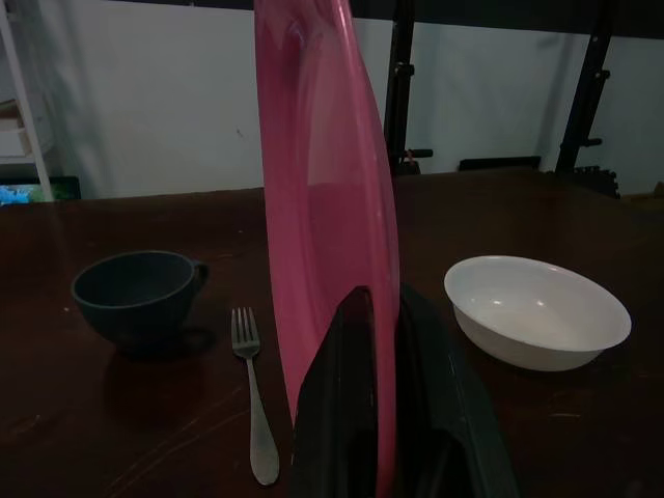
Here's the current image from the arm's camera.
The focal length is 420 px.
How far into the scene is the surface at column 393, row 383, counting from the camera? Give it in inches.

About 2.9in

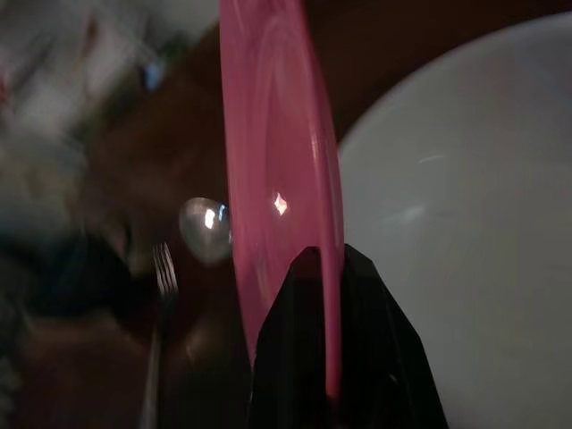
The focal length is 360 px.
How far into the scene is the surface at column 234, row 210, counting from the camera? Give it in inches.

About 8.4in

